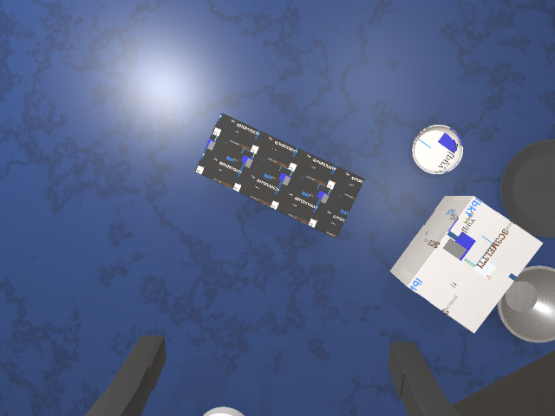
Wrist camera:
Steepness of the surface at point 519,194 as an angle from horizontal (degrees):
0
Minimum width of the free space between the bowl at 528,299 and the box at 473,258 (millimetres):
22
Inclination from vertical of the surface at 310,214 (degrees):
90
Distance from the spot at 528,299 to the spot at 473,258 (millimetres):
165
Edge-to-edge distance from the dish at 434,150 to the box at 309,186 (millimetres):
88
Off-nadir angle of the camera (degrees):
5
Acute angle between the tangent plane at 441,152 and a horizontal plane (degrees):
0
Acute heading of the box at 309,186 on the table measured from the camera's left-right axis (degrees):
25
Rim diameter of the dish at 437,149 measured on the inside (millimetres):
66
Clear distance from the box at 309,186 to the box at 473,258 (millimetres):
105
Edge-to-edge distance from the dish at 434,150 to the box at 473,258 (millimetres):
32
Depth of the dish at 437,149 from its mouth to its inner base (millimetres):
11
